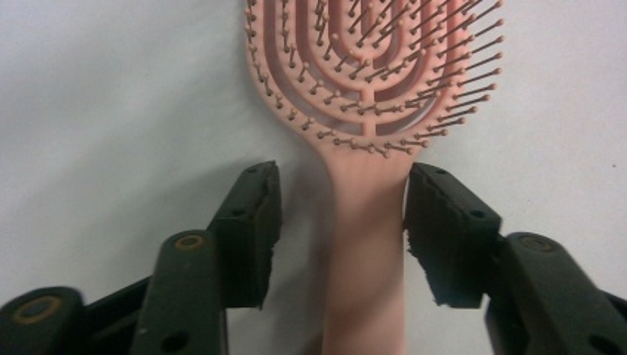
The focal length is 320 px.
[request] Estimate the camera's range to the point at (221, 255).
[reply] Approximately 6.8 centimeters.
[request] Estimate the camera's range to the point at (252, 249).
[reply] Approximately 6.8 centimeters.
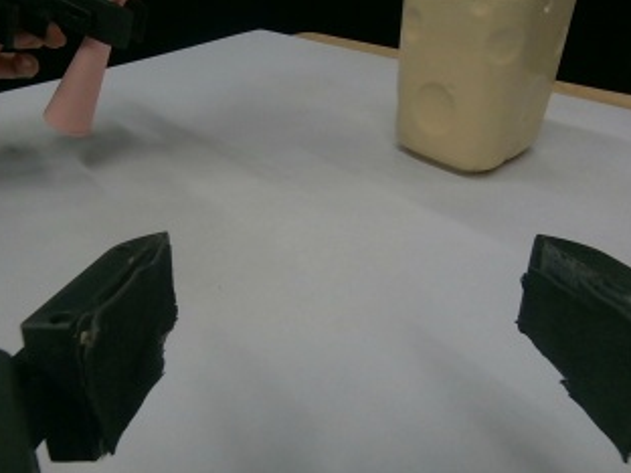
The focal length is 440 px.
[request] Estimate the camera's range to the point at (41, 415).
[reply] Approximately 6.5 centimeters.
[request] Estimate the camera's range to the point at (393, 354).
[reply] Approximately 18.4 centimeters.
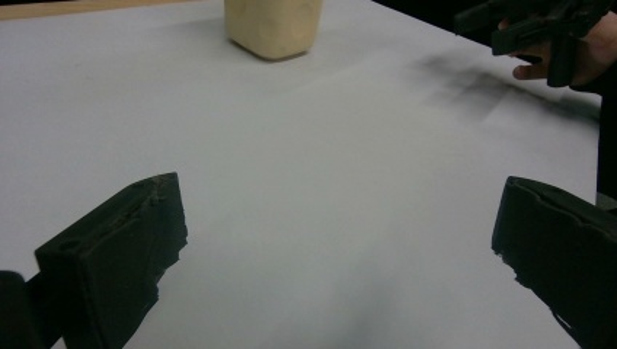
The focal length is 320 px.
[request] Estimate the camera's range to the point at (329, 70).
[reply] Approximately 34.6 centimeters.
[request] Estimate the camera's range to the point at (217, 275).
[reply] Approximately 15.4 centimeters.
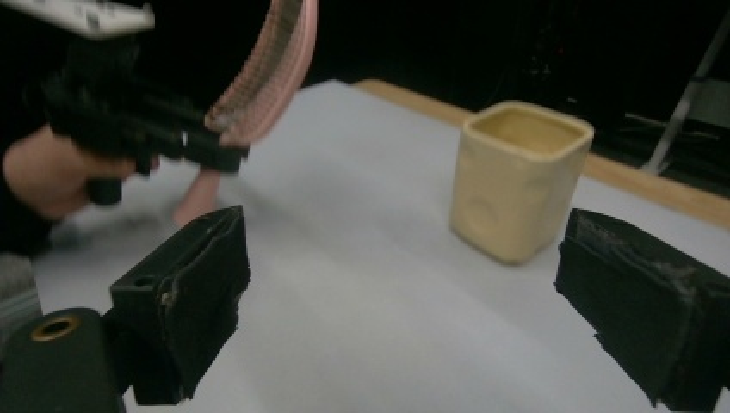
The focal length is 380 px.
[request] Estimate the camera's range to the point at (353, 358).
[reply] Approximately 26.0 centimeters.
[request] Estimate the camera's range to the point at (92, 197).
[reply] Approximately 31.0 centimeters.
